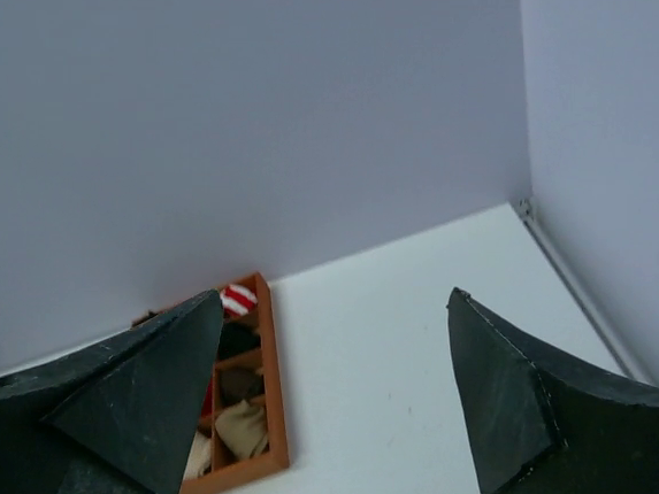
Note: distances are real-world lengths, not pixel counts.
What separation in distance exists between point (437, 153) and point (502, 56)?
16.7cm

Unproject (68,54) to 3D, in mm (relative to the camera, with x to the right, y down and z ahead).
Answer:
(-324, -239, 569)

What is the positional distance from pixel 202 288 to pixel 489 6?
2.184 feet

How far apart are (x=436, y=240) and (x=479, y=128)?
20.7 cm

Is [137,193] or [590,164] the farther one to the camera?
[137,193]

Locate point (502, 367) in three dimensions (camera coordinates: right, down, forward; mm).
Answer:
(36, 25, 93)

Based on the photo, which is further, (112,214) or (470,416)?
(112,214)

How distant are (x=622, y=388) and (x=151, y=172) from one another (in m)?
0.712

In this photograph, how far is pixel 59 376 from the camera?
3.13 inches

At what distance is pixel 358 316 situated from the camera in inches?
29.12

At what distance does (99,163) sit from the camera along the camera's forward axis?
674 mm

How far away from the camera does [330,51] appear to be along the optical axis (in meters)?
0.596

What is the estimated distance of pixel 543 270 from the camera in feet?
2.226

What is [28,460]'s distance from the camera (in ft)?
0.208

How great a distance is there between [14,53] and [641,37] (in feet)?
2.240

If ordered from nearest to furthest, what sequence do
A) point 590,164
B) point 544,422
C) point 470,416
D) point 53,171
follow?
1. point 544,422
2. point 470,416
3. point 590,164
4. point 53,171

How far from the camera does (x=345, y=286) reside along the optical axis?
79.6 centimetres

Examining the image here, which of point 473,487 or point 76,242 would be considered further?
point 76,242

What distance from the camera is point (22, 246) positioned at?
2.501 ft

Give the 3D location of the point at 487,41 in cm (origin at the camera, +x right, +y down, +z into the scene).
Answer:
(21.5, -28.1, 60.5)

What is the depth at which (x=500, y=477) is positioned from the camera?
0.308 ft

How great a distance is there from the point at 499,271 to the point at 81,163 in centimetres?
65.4

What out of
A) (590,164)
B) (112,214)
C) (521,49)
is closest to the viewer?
(590,164)
